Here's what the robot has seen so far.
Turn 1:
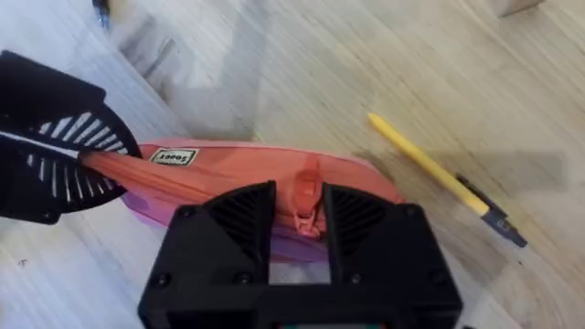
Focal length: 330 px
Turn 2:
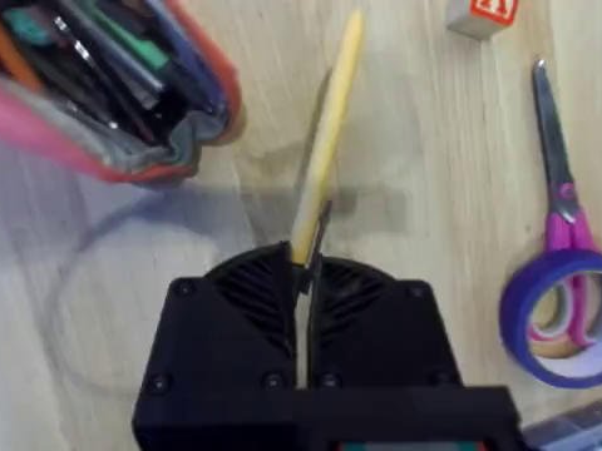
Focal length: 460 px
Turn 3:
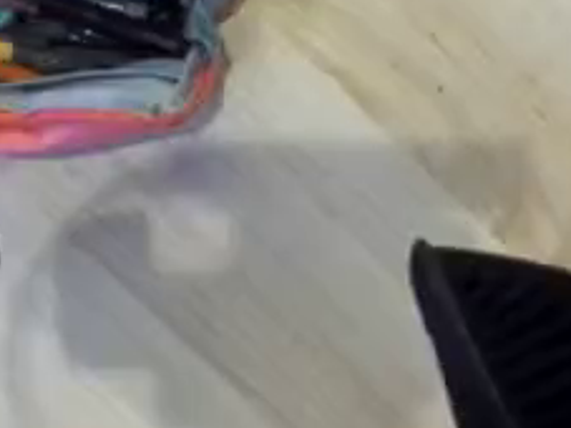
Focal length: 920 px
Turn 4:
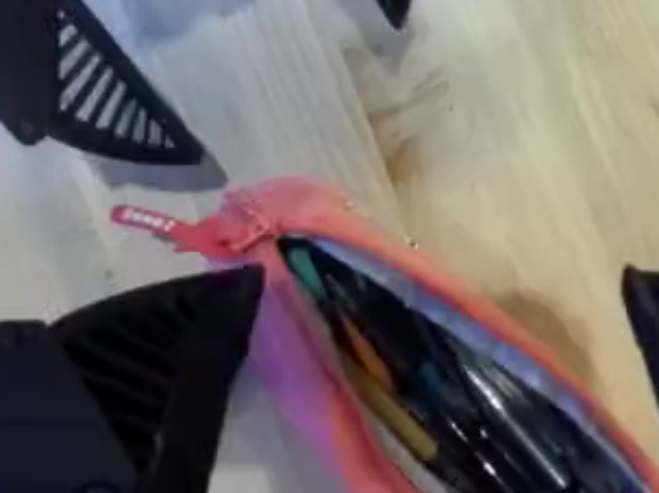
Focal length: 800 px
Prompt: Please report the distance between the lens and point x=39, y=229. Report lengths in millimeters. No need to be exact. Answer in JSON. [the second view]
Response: {"result_mm": 267}

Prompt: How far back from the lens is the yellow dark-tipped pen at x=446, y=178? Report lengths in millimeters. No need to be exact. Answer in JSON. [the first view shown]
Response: {"result_mm": 254}

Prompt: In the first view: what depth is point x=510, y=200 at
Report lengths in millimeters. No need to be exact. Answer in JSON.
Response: {"result_mm": 251}

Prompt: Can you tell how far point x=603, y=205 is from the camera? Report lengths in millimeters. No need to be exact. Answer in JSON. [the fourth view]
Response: {"result_mm": 394}

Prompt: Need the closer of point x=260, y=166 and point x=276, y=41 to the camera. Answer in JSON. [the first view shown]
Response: {"result": "point x=260, y=166"}

